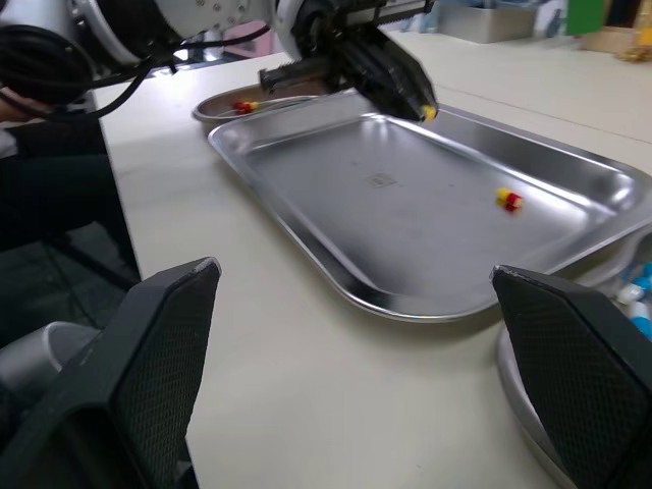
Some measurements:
In the real scene, the spot at pixel x=211, y=15 and the spot at pixel x=587, y=450 are separated by 31.0 cm, point to point.
When the spot at pixel x=250, y=271 and the spot at pixel x=427, y=473 are compared by camera distance, the farther is the spot at pixel x=250, y=271.
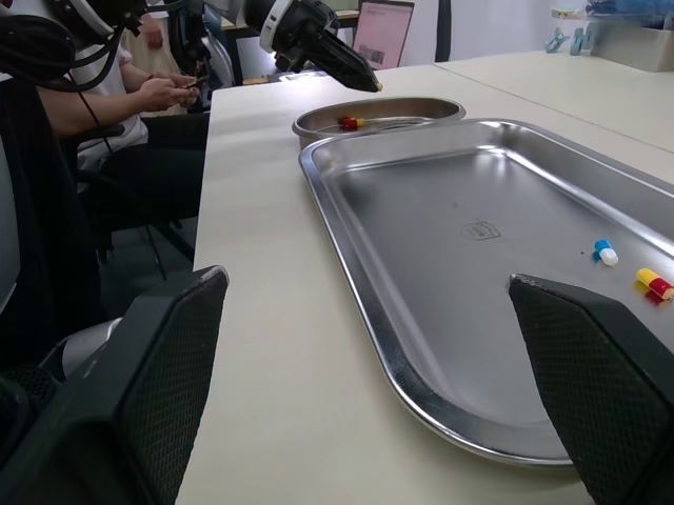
In the real scene, the spot at pixel x=412, y=299 and the spot at pixel x=211, y=234 are separated by 15.7 cm, point to point.
When the spot at pixel x=324, y=207 and the spot at pixel x=331, y=440 are compared by camera distance, the farther is the spot at pixel x=324, y=207.
